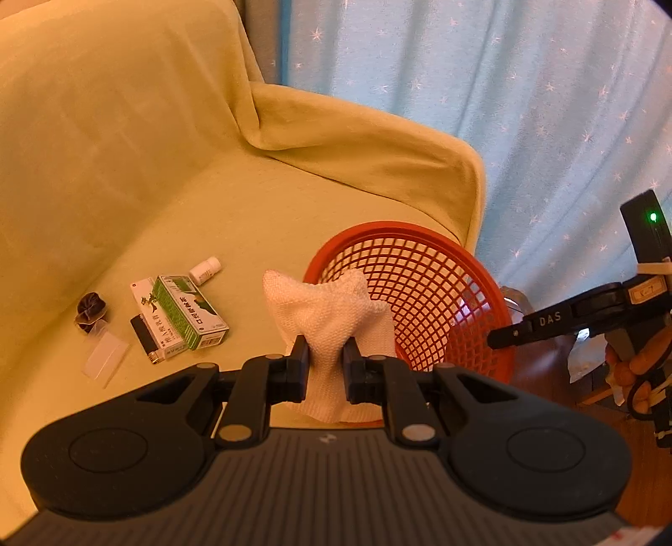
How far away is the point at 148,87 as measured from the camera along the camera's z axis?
14.68 inches

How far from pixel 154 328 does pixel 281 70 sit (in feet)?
2.152

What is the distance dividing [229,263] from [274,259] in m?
0.072

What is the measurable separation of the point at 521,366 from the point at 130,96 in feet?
4.081

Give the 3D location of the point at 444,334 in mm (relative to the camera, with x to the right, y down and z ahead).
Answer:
(126, 69, 323)

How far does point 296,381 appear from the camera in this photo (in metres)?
0.100

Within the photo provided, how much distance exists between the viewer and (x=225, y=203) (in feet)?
1.872

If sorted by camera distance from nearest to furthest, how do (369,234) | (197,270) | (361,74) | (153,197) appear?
(369,234) < (197,270) < (153,197) < (361,74)

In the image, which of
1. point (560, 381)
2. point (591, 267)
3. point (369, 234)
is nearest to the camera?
point (369, 234)

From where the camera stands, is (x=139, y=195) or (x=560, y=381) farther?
(x=560, y=381)

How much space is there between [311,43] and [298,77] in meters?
0.096

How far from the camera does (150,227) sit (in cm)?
50.5

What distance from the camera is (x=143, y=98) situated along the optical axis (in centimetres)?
37.4

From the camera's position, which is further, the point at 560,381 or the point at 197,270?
the point at 560,381

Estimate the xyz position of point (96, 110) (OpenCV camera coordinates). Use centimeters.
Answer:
(-31.6, -21.9, 30.1)

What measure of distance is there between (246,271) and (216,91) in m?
0.371

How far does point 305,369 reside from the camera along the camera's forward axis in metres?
0.110

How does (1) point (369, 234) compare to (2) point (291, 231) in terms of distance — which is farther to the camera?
(2) point (291, 231)

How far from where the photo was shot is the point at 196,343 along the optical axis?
35.2cm

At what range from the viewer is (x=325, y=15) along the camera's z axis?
0.518 m

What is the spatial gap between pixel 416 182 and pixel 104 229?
58.5 centimetres

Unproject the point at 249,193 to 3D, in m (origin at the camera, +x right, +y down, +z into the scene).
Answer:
(-0.156, -0.152, 0.598)

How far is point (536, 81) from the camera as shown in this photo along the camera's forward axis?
484 mm
